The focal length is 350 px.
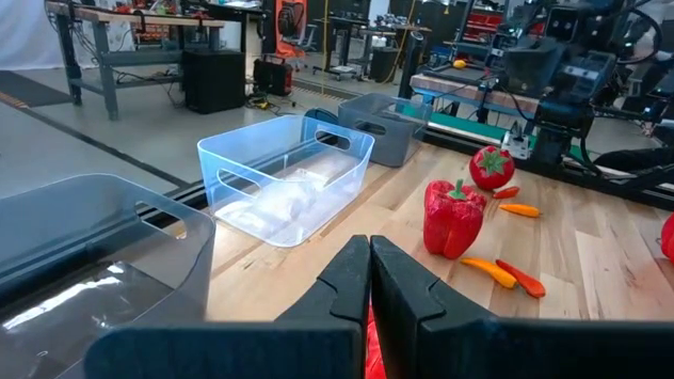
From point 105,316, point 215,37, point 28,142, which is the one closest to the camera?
point 105,316

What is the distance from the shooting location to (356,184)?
0.450m

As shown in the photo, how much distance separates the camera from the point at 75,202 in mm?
274

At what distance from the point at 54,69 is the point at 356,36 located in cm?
397.5

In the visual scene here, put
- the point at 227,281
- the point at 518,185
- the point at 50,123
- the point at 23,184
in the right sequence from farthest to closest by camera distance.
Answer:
the point at 50,123, the point at 23,184, the point at 518,185, the point at 227,281

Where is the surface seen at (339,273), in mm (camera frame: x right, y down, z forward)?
(1, 19, 76)

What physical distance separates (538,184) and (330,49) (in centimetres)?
511.3

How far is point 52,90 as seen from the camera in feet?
11.896

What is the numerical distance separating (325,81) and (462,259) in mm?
5140

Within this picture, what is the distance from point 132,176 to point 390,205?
229.2 centimetres

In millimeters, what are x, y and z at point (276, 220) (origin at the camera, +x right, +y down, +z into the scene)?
(-60, 31, 344)

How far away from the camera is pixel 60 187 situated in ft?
0.855

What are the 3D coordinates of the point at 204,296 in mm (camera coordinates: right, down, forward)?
(-95, 76, 246)

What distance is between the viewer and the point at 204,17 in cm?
347.4

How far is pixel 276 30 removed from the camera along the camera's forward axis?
465.2 centimetres

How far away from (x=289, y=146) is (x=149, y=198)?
24.6cm

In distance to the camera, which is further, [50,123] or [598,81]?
[50,123]

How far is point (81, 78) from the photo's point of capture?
3.392 metres

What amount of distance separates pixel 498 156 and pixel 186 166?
2.384 meters

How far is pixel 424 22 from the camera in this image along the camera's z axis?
429.8 centimetres

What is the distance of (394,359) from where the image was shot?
75mm

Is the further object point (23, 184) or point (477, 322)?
point (23, 184)

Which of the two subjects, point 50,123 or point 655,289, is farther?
point 50,123
